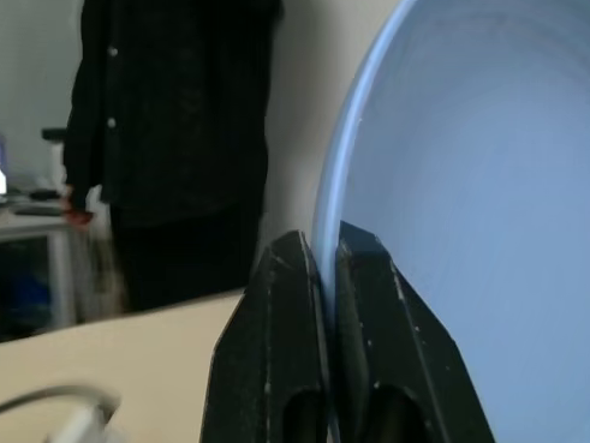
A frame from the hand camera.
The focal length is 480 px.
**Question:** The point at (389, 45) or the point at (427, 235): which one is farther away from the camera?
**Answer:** The more distant is the point at (427, 235).

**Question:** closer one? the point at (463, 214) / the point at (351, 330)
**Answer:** The point at (351, 330) is nearer.

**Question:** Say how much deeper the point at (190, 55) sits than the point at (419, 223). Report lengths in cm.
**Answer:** Around 74.9 centimetres, I think.

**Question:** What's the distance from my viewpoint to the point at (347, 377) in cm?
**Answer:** Maybe 6.8 centimetres.

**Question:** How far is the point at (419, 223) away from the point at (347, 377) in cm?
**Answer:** Estimated: 6.4 centimetres.

